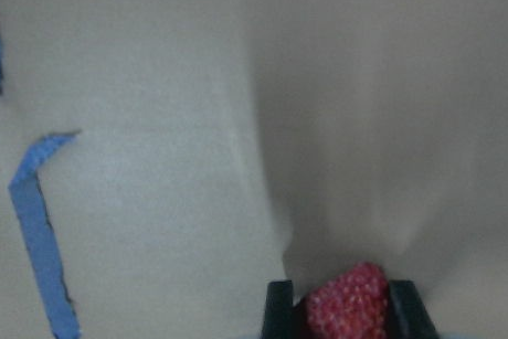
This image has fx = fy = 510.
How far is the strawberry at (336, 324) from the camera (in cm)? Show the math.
True size ≈ 2.2 cm
Edge pixels: (307, 326), (385, 321)
Size in the image = √((385 − 307)² + (326 − 321)²) = 78 px
Distance from the camera = focal length × true size / size in the image = 510 × 2.2 / 78 = 14.4 cm
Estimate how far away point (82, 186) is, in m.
0.147
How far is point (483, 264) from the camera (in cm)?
15.4
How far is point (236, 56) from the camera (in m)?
0.132
